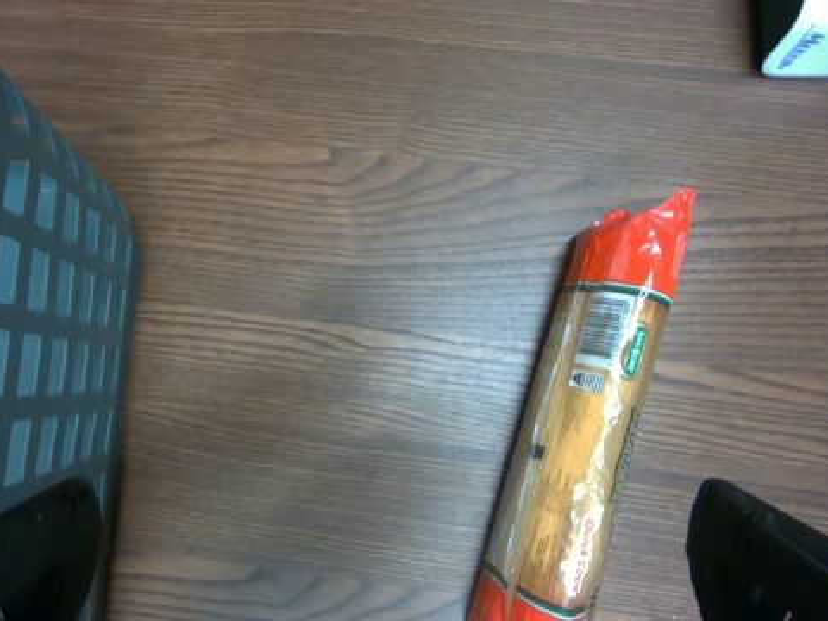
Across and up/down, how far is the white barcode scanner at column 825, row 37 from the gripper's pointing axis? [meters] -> right: 0.280, up: 0.074
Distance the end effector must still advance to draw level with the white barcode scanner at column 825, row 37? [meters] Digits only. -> 0.324
